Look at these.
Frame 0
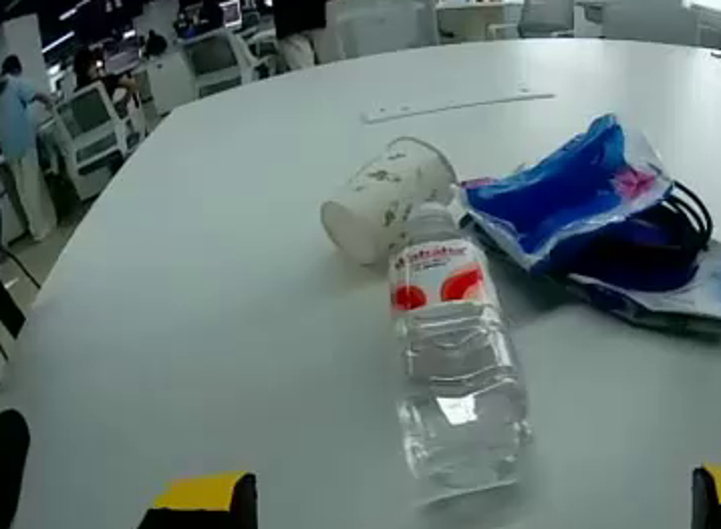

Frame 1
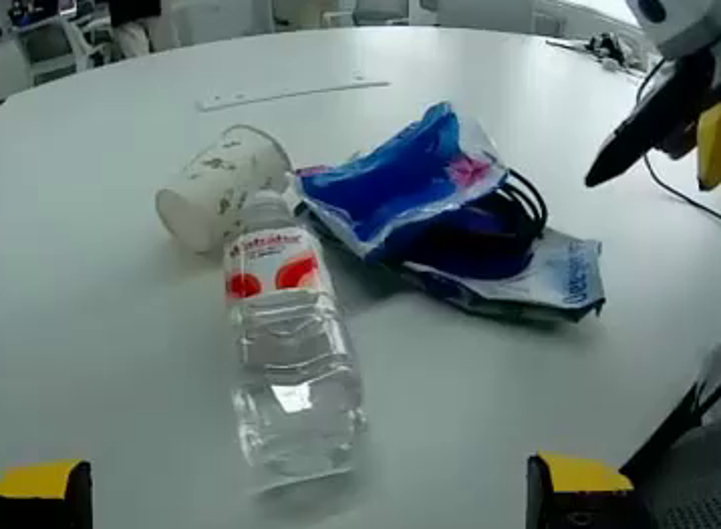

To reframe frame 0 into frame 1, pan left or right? right
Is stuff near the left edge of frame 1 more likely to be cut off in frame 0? no
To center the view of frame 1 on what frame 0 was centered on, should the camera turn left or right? left
